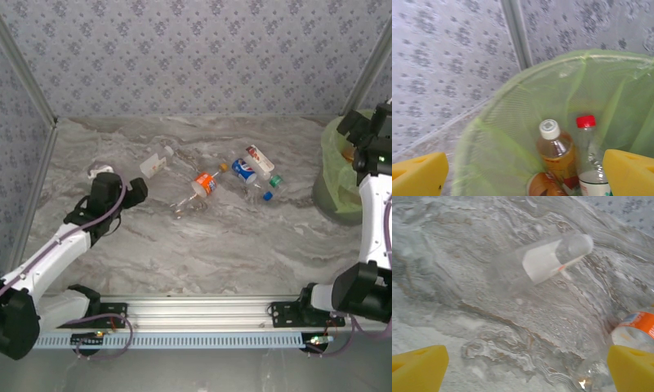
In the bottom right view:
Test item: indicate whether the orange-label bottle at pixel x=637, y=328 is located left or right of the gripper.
Right.
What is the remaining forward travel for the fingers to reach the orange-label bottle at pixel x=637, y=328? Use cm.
12.9 cm.
